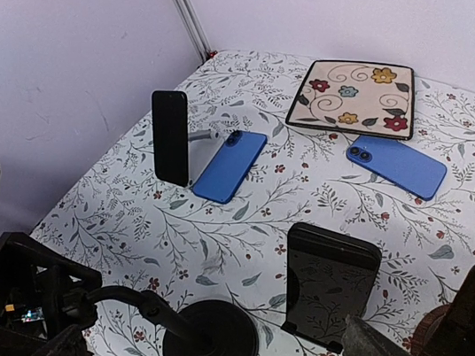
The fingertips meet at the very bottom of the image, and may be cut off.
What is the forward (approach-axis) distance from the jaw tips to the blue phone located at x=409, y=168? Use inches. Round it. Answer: 11 inches in the pointing direction.
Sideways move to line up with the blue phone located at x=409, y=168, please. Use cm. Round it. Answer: Best guess: 27 centimetres right.
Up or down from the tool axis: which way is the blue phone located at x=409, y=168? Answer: It's down in the gripper's frame.
